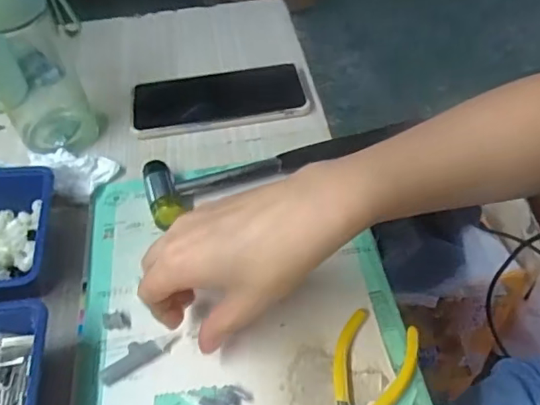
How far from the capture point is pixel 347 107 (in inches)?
65.49

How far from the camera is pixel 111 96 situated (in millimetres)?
508

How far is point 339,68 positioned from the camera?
172.6 centimetres

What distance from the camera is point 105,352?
1.117ft

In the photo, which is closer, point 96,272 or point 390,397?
point 390,397

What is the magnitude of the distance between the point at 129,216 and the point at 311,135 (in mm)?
171

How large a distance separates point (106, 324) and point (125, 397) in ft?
0.177

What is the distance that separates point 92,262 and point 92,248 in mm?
14

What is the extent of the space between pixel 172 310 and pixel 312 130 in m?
0.219

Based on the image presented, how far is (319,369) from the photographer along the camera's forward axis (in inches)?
12.79

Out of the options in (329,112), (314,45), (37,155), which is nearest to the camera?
(37,155)

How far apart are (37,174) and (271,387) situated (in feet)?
0.764

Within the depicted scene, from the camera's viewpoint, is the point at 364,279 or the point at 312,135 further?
the point at 312,135

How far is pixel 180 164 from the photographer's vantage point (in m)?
0.467

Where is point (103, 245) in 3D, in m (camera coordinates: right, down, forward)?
(-0.125, 0.032, 0.404)

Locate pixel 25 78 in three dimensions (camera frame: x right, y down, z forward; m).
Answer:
(-0.235, -0.119, 0.517)

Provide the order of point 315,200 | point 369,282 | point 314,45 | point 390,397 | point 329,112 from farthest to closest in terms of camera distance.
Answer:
1. point 314,45
2. point 329,112
3. point 369,282
4. point 390,397
5. point 315,200

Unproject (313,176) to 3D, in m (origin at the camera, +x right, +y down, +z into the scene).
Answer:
(0.024, -0.014, 0.285)

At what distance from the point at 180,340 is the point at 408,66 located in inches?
64.03

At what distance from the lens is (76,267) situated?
391 mm

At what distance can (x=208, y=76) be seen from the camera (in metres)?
0.526

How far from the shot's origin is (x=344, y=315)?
347 millimetres

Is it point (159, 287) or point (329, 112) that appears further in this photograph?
point (329, 112)
